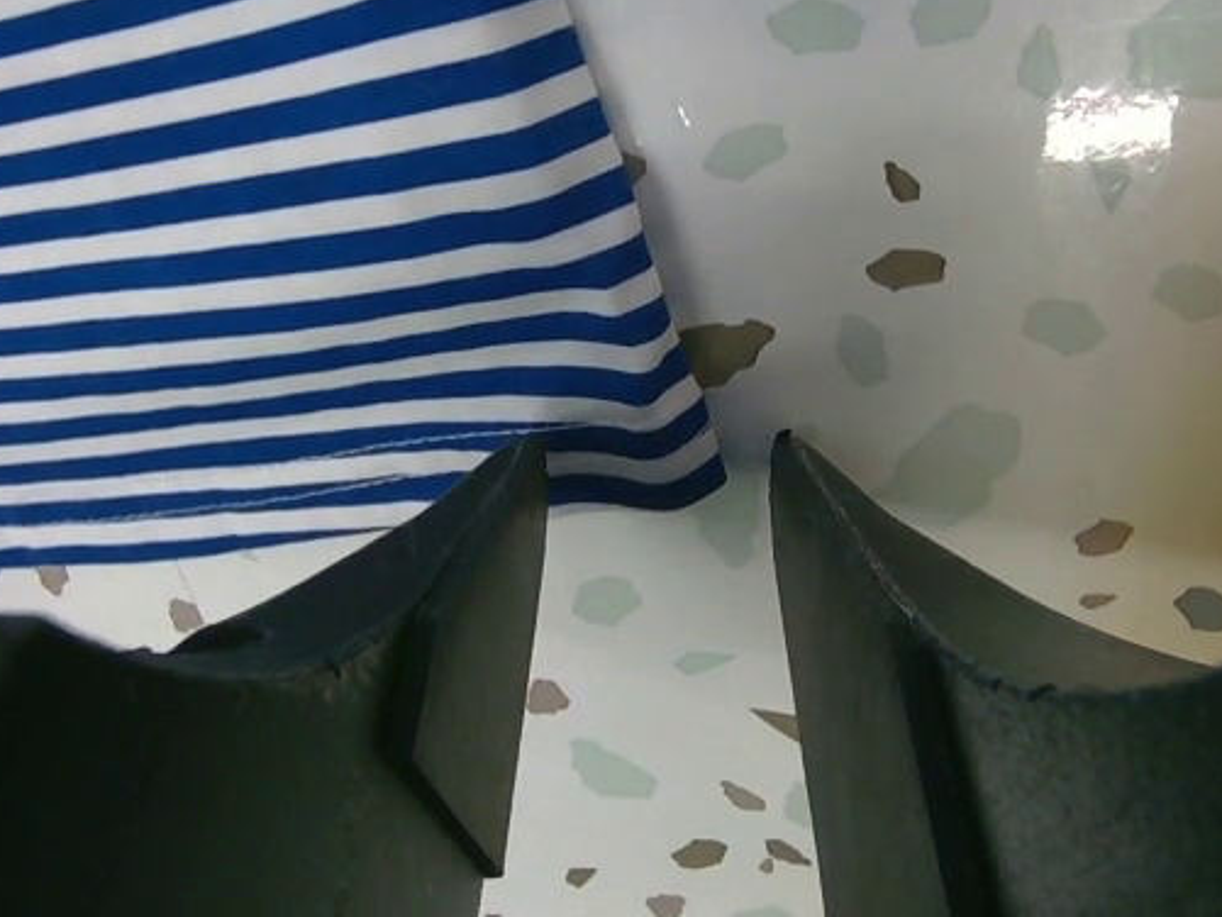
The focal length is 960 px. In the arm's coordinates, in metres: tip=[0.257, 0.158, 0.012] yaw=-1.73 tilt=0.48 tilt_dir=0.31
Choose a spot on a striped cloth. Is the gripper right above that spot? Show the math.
Striped cloth: at (252, 223)
Where the gripper would land: (661, 452)
Offset right in the image ≈ -0.065 m
Offset up in the image ≈ 0.033 m
Image right, in the arm's axes = (cos(yaw), sin(yaw)) = (cos(-1.73), sin(-1.73)) = (-0.159, -0.987)
Image up, in the arm's axes = (-sin(yaw), cos(yaw)) = (0.987, -0.159)
Move = offset right × image right + offset up × image up = -0.065 × (-0.159, -0.987) + 0.033 × (0.987, -0.159) = (0.043, 0.059) m
Goal = tip + move = (0.257, 0.158) + (0.043, 0.059) = (0.300, 0.217) m
Length of the move = √(0.043² + 0.059²) = 0.073 m
Lined up (within 0.02 m)? 0.073 ≥ 0.02, so no
